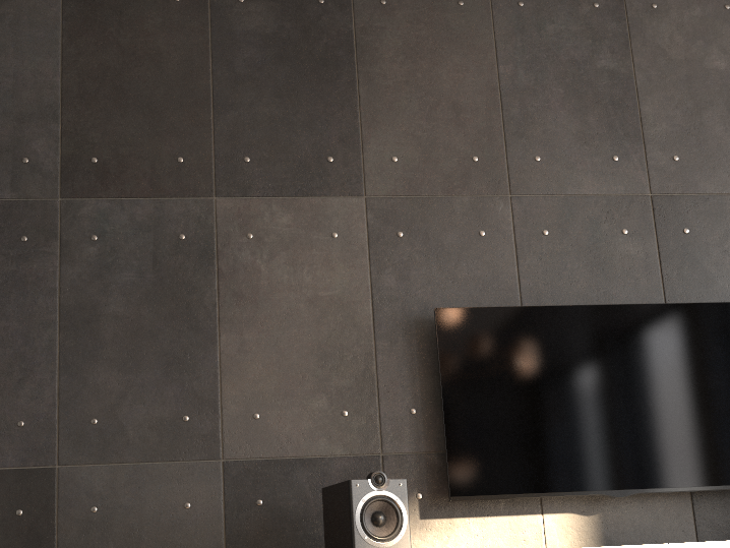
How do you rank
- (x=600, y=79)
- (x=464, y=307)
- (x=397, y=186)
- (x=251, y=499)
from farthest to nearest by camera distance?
(x=600, y=79) > (x=397, y=186) > (x=464, y=307) > (x=251, y=499)

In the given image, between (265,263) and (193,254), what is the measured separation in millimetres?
275

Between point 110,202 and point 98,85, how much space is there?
492 mm

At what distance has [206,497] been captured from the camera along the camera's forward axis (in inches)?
123

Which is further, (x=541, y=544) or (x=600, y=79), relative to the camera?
(x=600, y=79)

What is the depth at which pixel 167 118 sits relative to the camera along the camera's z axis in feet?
11.7

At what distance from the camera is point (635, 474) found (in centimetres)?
329

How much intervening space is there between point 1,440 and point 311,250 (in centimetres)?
134

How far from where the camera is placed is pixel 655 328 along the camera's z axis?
11.5ft

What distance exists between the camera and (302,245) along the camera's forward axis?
3.49 metres

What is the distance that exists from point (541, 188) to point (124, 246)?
65.3 inches

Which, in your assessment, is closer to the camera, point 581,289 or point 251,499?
point 251,499

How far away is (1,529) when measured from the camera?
2.98 m

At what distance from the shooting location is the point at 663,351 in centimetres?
346

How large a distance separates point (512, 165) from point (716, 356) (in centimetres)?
108

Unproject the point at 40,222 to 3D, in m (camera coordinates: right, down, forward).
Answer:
(-1.22, -0.20, 3.36)

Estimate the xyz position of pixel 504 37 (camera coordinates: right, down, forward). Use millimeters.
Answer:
(574, -969, 3919)

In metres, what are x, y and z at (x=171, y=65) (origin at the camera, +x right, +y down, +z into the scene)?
(-0.77, -0.82, 3.66)

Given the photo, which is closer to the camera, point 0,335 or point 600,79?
point 0,335

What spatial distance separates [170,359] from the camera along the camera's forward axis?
3.26 metres

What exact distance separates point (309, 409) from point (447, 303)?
2.24ft

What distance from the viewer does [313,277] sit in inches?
136

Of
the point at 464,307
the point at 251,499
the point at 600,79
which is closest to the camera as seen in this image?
the point at 251,499
